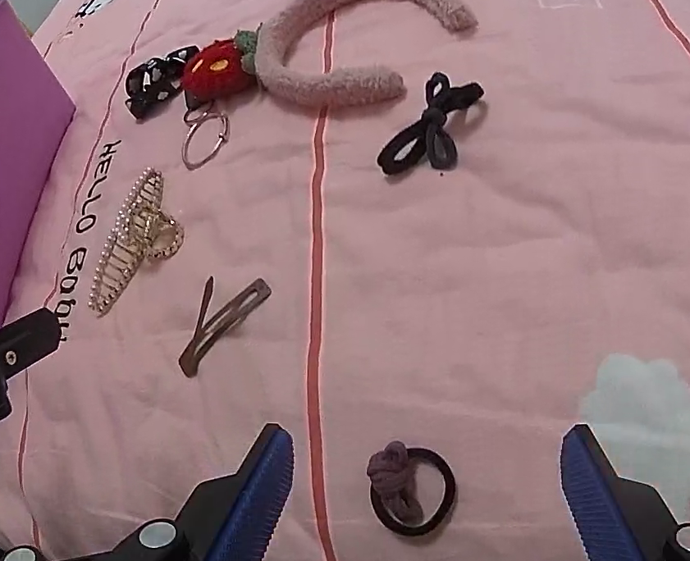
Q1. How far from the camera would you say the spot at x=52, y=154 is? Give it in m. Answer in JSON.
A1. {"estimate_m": 0.465}

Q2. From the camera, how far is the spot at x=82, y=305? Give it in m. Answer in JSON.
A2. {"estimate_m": 0.339}

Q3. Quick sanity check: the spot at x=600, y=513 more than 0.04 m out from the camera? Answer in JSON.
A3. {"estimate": true}

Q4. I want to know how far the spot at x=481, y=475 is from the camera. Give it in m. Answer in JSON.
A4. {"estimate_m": 0.188}

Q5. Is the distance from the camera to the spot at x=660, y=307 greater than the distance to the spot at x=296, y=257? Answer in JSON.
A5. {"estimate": false}

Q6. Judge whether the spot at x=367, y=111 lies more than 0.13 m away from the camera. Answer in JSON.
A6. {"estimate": true}

